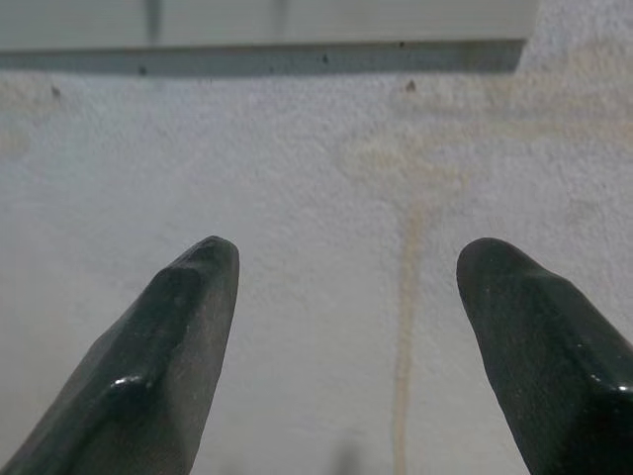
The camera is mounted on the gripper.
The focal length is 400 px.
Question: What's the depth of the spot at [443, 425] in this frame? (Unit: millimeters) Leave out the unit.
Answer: 224

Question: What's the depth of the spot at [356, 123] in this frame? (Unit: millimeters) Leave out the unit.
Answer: 157

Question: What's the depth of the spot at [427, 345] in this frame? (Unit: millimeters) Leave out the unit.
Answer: 201

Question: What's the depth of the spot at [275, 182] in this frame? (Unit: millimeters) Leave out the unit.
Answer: 180

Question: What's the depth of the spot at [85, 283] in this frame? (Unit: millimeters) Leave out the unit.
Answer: 256

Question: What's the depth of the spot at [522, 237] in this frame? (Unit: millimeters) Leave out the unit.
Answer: 160

